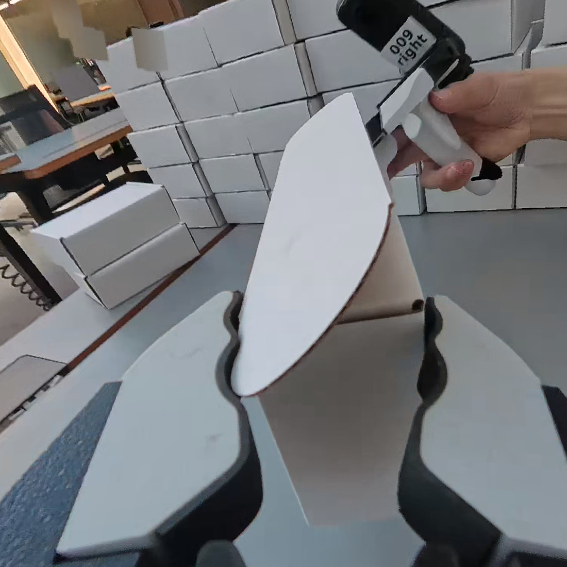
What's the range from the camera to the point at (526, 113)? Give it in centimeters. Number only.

33.8

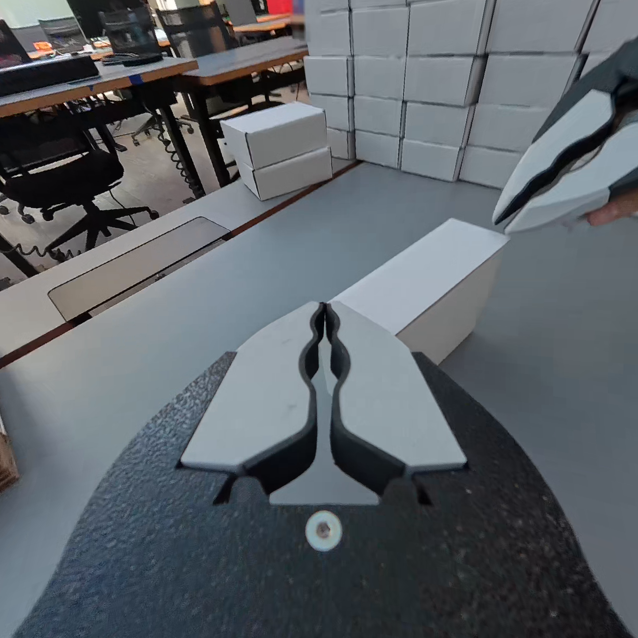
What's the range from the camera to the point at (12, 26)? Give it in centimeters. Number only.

482.5

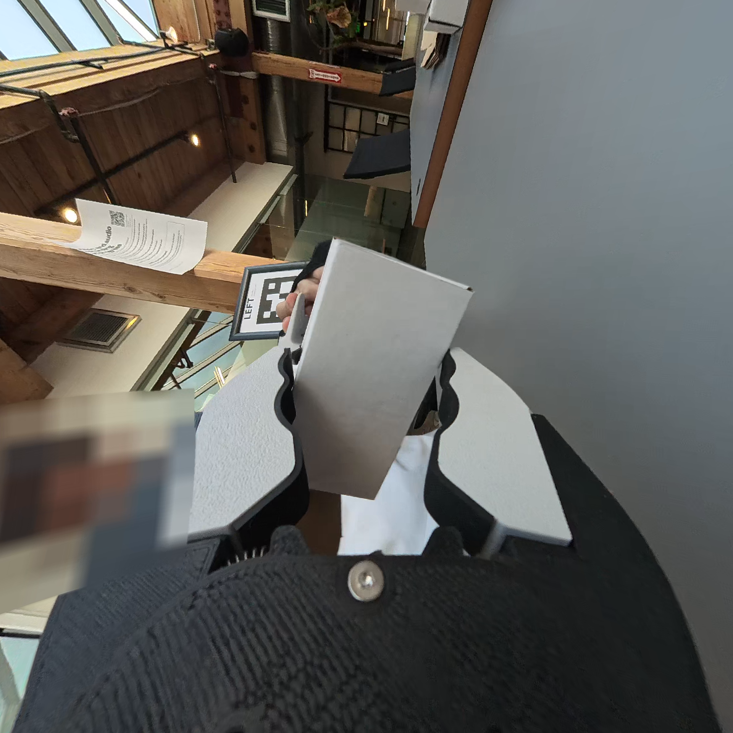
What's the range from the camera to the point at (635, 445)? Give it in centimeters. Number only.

12.2

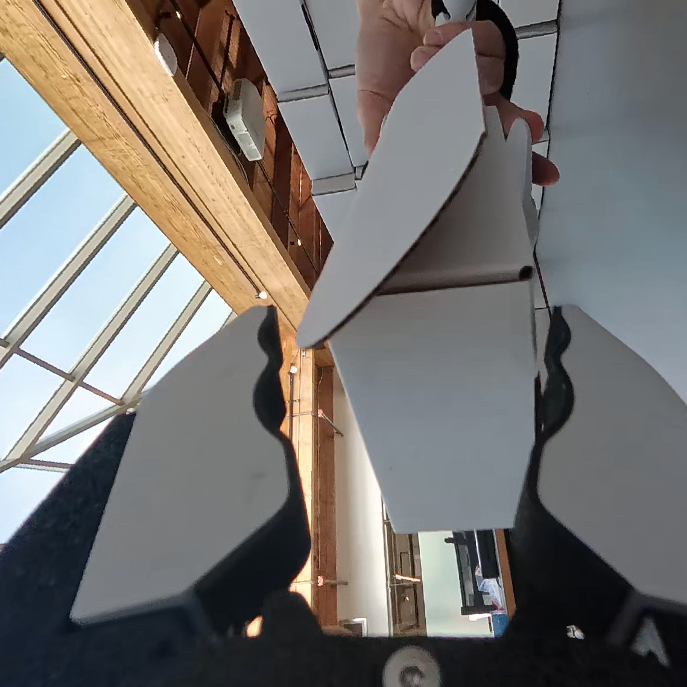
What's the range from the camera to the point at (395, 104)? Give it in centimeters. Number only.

18.6

